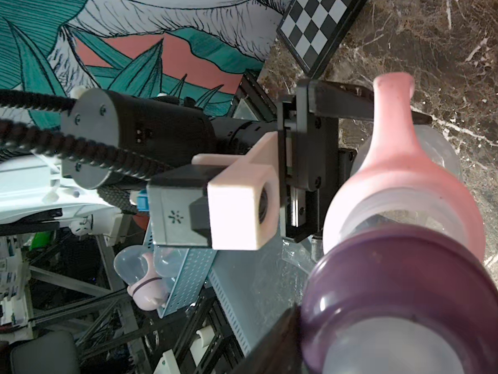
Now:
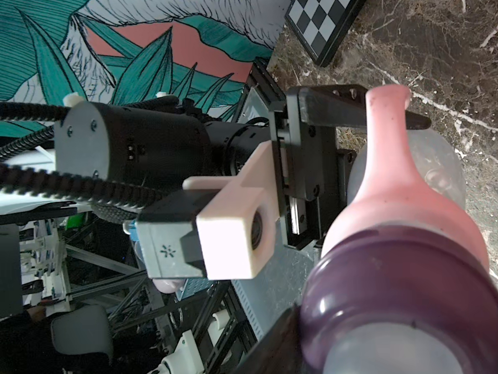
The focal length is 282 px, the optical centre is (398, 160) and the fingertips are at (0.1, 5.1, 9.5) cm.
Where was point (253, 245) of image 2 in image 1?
[260, 218]
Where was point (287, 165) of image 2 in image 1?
[291, 155]
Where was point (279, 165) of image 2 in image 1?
[283, 155]
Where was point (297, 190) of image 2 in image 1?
[300, 180]
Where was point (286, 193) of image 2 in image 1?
[288, 183]
